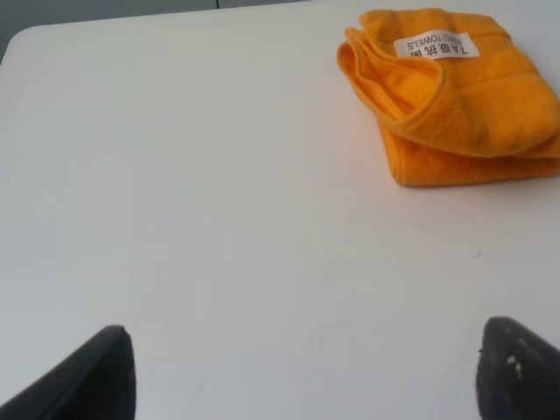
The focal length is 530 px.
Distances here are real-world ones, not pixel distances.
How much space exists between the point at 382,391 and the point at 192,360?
0.448 ft

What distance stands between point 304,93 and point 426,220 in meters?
0.194

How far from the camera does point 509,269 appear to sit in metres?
0.423

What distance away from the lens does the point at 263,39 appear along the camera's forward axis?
61.5cm

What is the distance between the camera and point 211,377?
0.381m

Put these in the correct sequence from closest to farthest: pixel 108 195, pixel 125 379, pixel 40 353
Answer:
pixel 125 379 < pixel 40 353 < pixel 108 195

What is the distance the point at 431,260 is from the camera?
16.97 inches

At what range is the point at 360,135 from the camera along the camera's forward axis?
0.518 meters

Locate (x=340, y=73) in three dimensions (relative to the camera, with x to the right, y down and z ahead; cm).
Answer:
(6.6, -14.3, 57.3)

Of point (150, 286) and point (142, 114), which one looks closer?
point (150, 286)

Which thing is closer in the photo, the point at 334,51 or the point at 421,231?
the point at 421,231

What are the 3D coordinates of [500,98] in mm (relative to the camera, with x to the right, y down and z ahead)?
(192, -95, 467)

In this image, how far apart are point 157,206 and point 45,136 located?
155mm

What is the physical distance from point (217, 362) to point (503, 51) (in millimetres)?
383

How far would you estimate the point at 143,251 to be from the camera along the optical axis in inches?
17.62

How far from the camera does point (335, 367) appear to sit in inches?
15.03

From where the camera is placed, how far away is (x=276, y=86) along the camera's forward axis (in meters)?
0.566

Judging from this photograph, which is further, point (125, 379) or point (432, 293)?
point (432, 293)

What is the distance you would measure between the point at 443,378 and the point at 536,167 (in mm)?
211

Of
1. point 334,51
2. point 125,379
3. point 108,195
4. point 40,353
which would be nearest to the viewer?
point 125,379

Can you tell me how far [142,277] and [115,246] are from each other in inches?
1.63

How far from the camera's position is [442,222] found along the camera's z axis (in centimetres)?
45.2

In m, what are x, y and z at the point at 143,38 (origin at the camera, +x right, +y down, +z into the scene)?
(-0.159, -0.198, 0.627)
